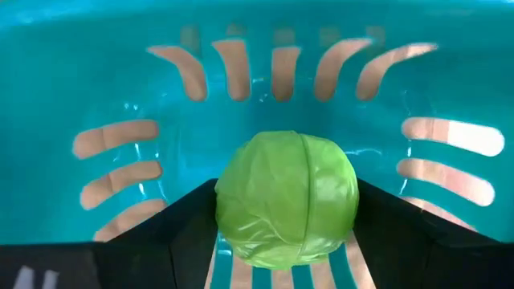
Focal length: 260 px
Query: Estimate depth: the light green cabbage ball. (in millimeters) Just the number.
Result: 78
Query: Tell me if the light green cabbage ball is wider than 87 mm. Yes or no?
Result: no
